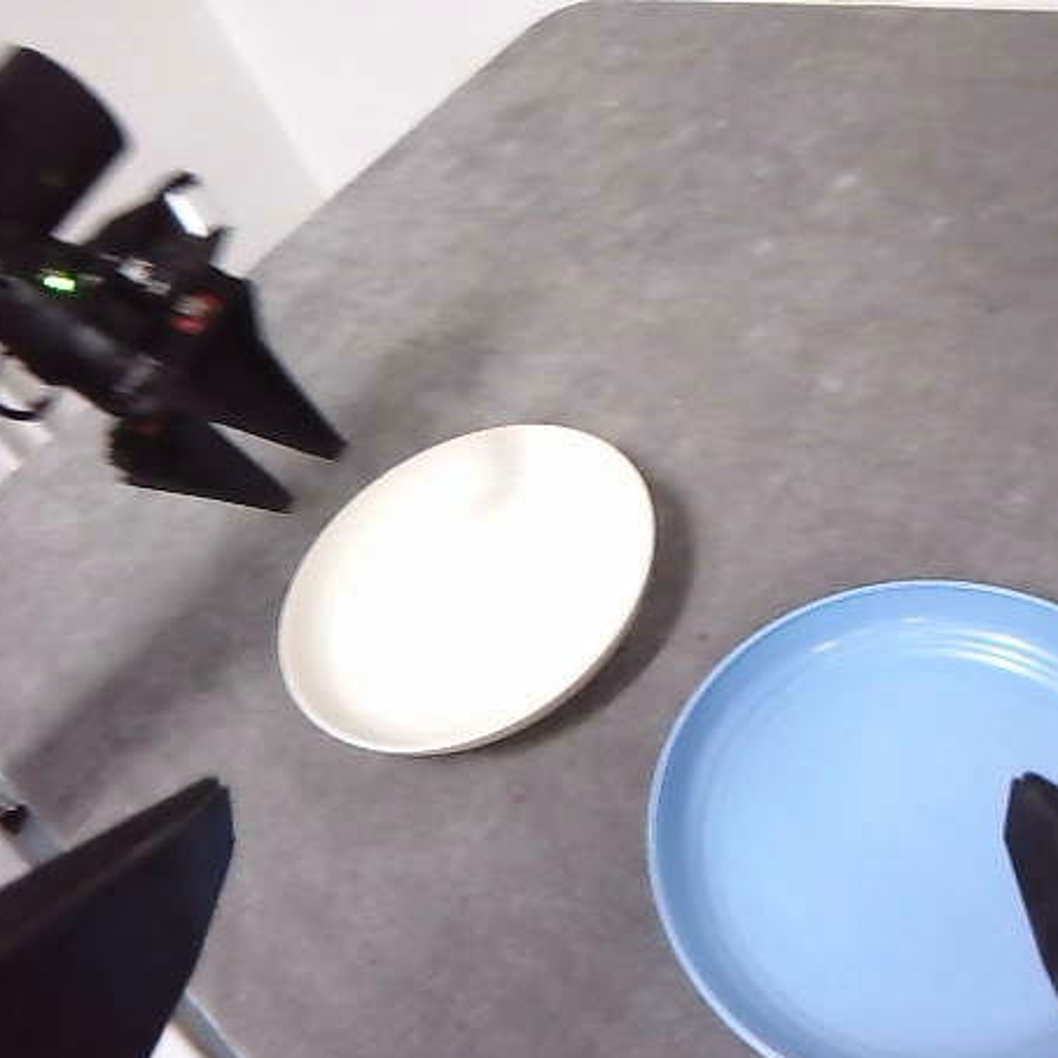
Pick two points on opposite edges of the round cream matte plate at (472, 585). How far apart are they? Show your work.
Actual size: about 19.9 cm
Opposite edges: (285, 682), (651, 499)
Size in the image = sqrt((651 - 285)^2 + (682 - 499)^2) = 409 px
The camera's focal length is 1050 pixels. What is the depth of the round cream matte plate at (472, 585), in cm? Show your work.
Depth = focal length * actual size / size in the image = 1050 * 19.9 / 409 = 51.1 cm
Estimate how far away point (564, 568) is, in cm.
52.3
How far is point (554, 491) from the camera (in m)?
0.558
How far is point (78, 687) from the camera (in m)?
0.599
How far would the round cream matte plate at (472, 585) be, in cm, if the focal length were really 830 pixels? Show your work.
Depth = focal length * actual size / size in the image = 830 * 19.9 / 409 = 40.4 cm
